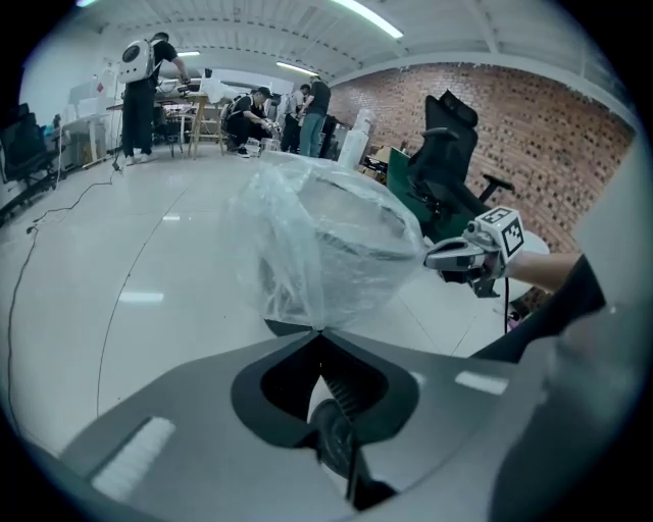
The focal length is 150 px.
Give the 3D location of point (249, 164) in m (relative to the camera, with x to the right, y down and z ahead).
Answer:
(-0.806, -1.055, 1.473)

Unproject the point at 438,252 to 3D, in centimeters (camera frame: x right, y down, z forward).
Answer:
(20.4, -1.1, 23.2)

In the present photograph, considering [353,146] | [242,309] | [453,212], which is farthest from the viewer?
[353,146]

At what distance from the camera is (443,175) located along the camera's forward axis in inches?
21.52

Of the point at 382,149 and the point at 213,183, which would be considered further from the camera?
the point at 382,149

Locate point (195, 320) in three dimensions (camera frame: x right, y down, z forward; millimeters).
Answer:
(-257, 126, 249)

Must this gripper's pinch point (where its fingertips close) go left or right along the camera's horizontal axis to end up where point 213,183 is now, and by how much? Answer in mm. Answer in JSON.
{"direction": "left", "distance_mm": 704}

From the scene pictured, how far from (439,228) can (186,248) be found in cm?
127.6

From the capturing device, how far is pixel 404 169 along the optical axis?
52.73 inches

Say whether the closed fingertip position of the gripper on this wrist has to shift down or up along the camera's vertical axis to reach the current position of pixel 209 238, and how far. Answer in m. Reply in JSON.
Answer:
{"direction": "up", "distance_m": 0.122}

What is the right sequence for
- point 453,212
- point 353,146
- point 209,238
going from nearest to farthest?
point 209,238 → point 453,212 → point 353,146

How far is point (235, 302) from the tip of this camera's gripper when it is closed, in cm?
29.1

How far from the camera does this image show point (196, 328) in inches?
9.41

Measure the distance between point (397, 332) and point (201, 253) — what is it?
596mm

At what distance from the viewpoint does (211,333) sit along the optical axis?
0.24 meters

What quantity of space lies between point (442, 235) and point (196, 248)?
1308 mm

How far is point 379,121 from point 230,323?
345.8cm

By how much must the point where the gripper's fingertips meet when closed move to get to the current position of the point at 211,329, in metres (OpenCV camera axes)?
(-0.225, 0.087, 0.141)

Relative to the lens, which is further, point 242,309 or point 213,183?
point 213,183

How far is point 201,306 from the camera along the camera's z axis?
0.905 feet

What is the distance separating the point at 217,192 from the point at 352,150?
8.302 ft

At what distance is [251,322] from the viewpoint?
294 mm

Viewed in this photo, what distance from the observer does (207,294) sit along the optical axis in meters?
0.30

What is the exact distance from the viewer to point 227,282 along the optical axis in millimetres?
343

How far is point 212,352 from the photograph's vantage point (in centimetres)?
22.1

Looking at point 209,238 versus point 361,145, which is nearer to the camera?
point 209,238

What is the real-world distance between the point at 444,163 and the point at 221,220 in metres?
0.99
